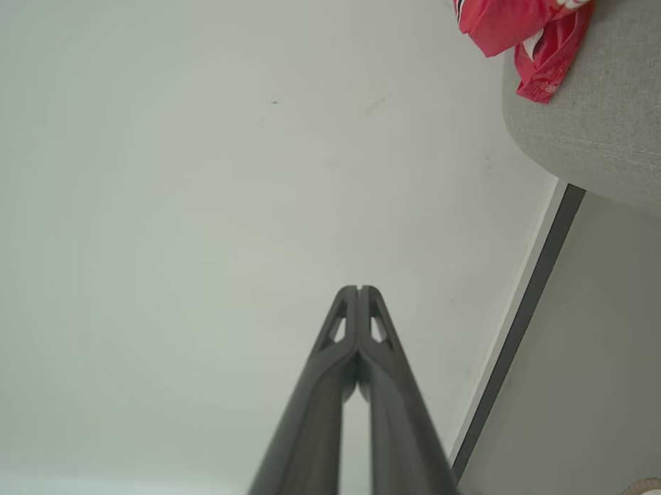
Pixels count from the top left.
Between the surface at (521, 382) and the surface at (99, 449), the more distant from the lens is the surface at (99, 449).
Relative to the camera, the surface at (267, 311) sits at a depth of 73.8 cm.
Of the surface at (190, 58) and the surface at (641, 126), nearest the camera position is the surface at (641, 126).
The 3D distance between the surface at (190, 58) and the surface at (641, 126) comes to 58.6 cm.
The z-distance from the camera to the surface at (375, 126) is 59.9 cm.
